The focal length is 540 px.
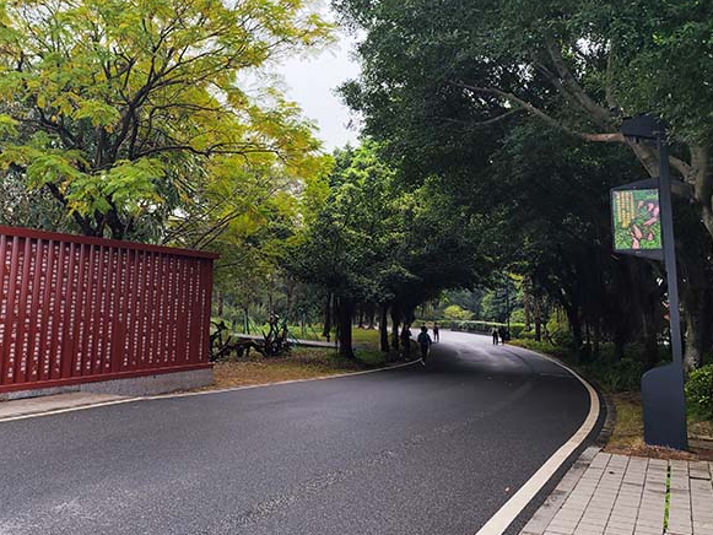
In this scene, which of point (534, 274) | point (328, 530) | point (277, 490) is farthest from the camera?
point (534, 274)

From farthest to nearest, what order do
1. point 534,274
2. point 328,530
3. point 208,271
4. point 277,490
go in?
point 534,274 > point 208,271 > point 277,490 > point 328,530

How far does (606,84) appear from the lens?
9176 mm

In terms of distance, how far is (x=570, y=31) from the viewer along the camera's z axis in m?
7.98

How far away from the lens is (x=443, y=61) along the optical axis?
10.4 metres

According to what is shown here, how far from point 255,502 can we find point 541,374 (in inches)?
605

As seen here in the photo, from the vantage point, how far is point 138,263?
1037cm

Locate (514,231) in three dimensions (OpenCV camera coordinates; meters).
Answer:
(5.09, -1.16, 17.59)

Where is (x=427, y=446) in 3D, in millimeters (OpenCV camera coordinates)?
(855, 2150, 6538)

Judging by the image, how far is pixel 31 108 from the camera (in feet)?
37.6

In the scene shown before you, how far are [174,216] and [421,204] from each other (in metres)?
9.02

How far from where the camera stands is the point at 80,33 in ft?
31.4

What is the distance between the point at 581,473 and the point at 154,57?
9.38 meters

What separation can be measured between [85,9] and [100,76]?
148 centimetres

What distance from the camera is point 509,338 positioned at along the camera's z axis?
47.7 m

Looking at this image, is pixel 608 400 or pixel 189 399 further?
pixel 608 400

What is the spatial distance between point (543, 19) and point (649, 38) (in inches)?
94.3

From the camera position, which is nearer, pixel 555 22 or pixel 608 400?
pixel 555 22

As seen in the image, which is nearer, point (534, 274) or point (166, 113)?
point (166, 113)

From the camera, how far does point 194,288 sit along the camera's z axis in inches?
455

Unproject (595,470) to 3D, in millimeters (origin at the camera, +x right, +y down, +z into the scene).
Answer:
(2479, 2106, 5671)

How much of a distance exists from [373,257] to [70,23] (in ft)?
38.4

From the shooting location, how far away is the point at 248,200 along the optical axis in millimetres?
12468
